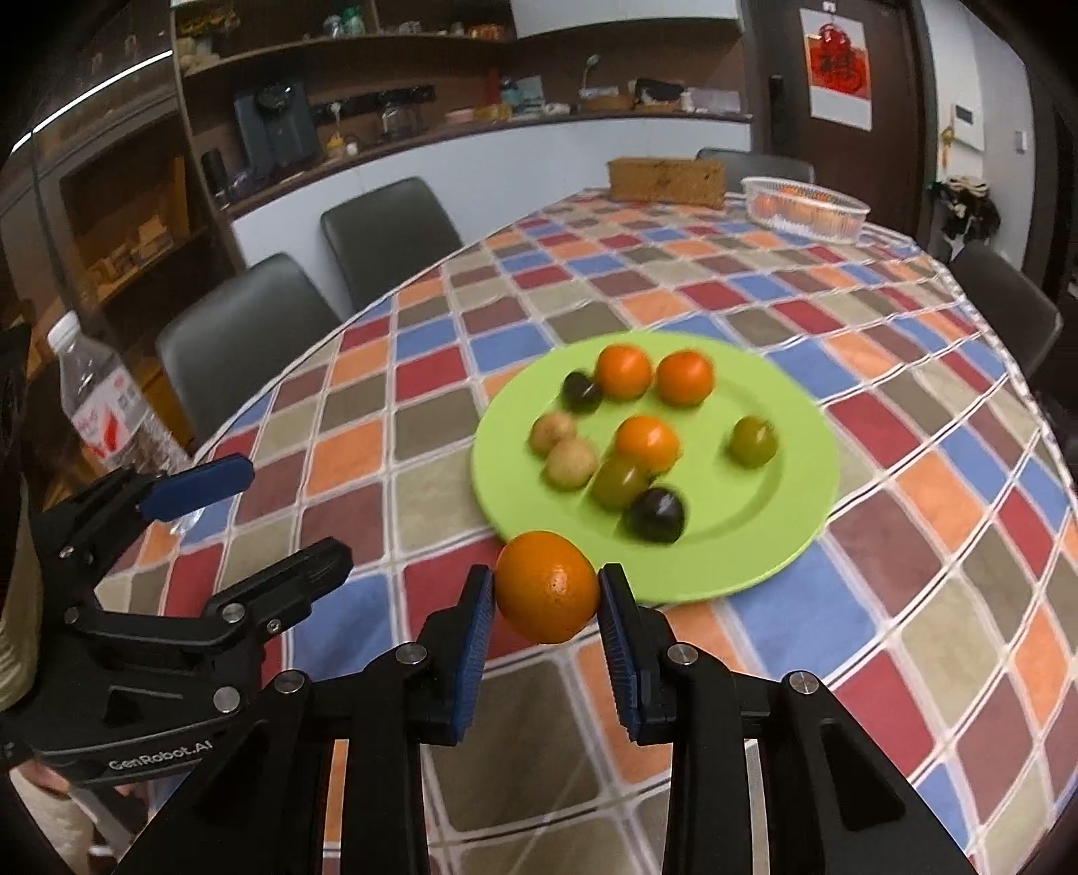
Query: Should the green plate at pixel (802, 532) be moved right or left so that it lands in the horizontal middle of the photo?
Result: left
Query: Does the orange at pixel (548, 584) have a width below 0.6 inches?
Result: no
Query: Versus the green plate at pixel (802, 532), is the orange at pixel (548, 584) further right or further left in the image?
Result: left
